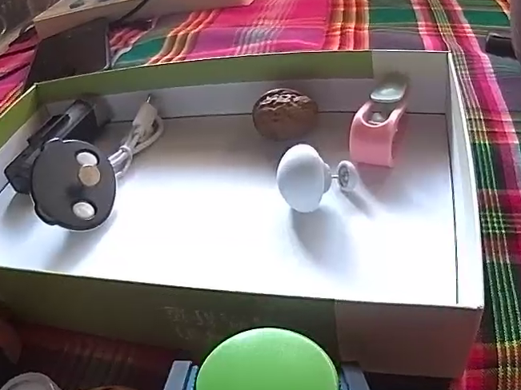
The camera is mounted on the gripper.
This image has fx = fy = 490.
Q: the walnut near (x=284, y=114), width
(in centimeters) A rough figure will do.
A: It's about 3 centimeters across.
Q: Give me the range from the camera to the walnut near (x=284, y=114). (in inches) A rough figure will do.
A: Close to 8 inches.
